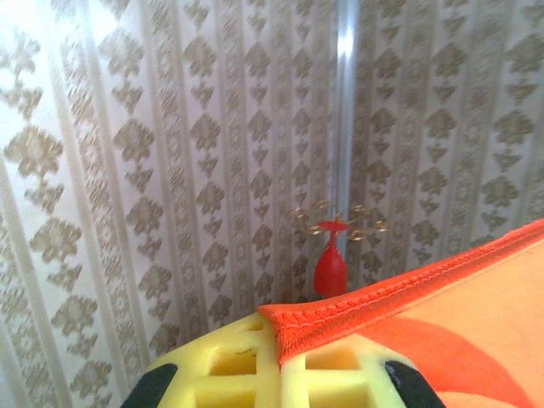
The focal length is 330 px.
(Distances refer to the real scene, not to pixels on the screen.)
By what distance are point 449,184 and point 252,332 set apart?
811 mm

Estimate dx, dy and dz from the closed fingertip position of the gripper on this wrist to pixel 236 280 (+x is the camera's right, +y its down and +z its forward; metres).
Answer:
(-0.093, 0.148, 0.697)

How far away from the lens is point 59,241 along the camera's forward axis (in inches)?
19.75

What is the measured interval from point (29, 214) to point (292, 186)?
561 millimetres

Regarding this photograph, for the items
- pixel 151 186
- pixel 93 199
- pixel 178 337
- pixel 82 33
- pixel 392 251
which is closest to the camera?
pixel 82 33

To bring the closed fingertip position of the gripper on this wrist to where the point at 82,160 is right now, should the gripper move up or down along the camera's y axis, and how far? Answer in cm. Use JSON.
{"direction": "up", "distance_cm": 10.2}

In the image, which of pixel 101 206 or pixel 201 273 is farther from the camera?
pixel 201 273

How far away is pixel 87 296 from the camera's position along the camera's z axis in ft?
1.80

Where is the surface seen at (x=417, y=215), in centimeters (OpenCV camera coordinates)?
(36.4, 2.8, 84.2)

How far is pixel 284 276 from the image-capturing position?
0.92 m

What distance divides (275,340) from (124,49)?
562 mm

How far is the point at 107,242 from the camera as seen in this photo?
555 millimetres

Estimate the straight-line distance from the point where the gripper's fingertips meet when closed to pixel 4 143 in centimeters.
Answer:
50.4

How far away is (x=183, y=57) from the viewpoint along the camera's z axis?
1.890ft

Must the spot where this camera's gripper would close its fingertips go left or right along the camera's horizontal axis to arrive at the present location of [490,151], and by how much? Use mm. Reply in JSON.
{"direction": "right", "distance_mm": 454}

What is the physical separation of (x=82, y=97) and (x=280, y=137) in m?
0.43

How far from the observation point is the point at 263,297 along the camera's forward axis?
34.40 inches

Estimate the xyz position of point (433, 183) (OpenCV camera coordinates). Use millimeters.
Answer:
(381, -52, 795)

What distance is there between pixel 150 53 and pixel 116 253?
339mm

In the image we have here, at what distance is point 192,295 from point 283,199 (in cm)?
31.9

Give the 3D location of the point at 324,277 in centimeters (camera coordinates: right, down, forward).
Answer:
(11.9, 17.5, 79.7)

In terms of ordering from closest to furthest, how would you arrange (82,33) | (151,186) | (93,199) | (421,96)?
1. (82,33)
2. (93,199)
3. (151,186)
4. (421,96)

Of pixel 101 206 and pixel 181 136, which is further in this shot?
pixel 181 136

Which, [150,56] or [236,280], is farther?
[236,280]

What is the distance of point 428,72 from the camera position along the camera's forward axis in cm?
74.2

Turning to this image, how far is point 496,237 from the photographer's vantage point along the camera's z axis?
72.2 cm

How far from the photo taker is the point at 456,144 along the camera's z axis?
2.420ft
